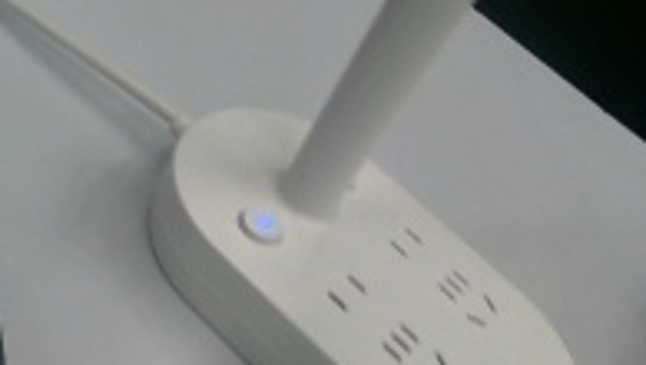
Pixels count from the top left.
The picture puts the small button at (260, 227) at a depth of 24.0 centimetres.
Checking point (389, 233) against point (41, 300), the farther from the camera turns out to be point (389, 233).
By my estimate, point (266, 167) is 26.8 centimetres from the camera.
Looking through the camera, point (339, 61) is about 41.6 centimetres away.
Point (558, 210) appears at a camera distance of 40.9 centimetres.
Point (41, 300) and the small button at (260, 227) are 7.4 centimetres apart.
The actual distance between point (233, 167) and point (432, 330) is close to 9.0 centimetres.
